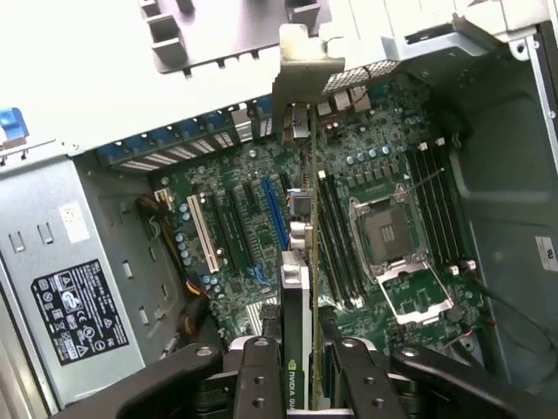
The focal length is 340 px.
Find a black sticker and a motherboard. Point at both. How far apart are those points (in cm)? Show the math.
Black sticker: pixel (74, 300), depth: about 23.6 cm
Motherboard: pixel (388, 202), depth: about 39.0 cm
Gap across the image: about 27.6 cm
Depth gap = 39.0 - 23.6 = 15.4 cm
Distance = sqrt(gap across the image^2 + depth gap^2) = sqrt(27.6^2 + 15.4^2) = 31.6 cm
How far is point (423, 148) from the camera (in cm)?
37.0
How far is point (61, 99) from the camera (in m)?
0.388
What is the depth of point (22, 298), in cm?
23.4
